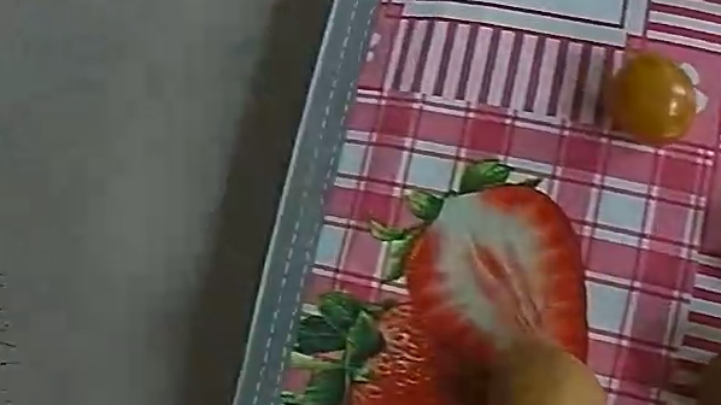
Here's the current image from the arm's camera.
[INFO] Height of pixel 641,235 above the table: 0.0 inches
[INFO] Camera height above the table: 7.6 inches
